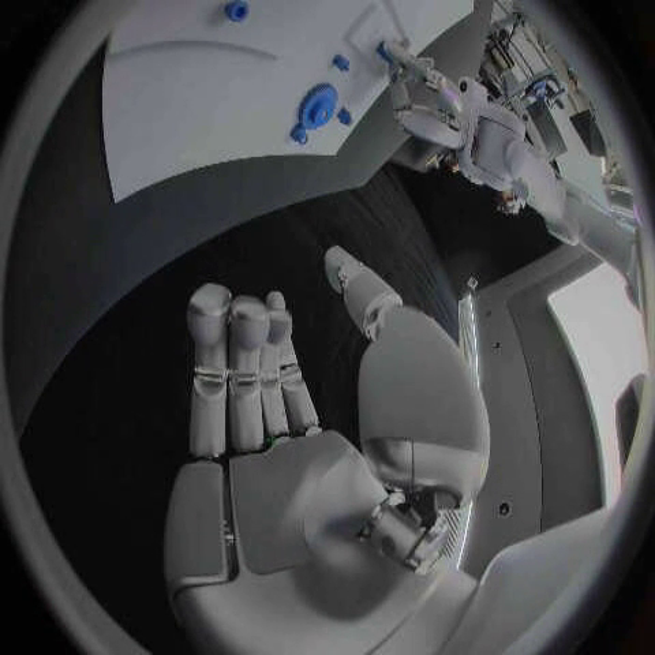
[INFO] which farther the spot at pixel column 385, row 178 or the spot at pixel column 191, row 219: the spot at pixel column 385, row 178
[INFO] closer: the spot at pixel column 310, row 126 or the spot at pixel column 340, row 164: the spot at pixel column 310, row 126
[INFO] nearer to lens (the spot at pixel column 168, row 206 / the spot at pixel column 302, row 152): the spot at pixel column 168, row 206
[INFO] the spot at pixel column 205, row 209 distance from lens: 209 millimeters
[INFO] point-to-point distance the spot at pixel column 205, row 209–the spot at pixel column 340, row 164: 362 millimeters
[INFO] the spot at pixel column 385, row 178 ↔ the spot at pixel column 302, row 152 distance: 2177 millimeters
